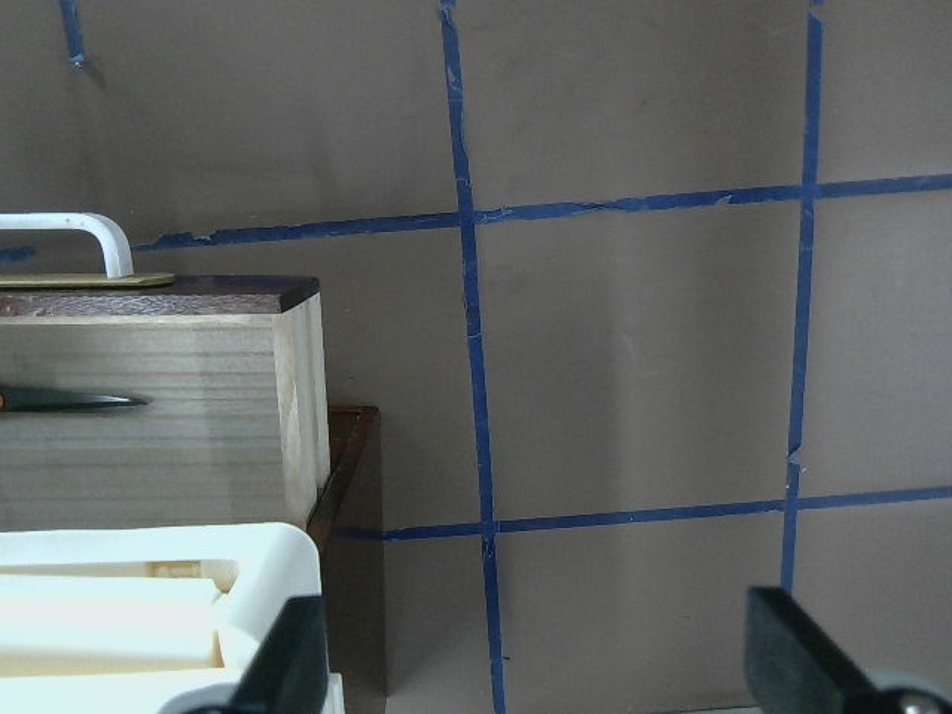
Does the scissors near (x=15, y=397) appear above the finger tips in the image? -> yes
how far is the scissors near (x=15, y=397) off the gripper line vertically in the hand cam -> up: 1.6 cm
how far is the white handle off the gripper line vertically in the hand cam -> up: 10.2 cm
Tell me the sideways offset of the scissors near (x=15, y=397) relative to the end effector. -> left: 26.7 cm
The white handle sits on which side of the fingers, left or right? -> left
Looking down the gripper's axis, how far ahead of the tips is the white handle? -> 17.3 cm
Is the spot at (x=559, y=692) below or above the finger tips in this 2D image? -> below
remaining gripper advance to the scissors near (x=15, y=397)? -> 21.9 cm
